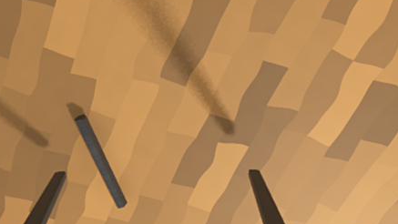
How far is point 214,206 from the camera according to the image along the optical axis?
0.21m

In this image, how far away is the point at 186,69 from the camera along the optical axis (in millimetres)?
166

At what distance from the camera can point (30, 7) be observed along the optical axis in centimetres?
14.6

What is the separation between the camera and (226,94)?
17.4 centimetres

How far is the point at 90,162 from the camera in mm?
185

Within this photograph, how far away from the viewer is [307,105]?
0.593 feet

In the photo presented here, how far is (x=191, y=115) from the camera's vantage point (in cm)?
17.7

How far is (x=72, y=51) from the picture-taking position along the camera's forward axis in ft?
0.51

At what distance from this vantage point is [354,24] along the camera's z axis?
0.16 m

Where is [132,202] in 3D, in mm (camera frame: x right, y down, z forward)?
(-36, 49, 199)
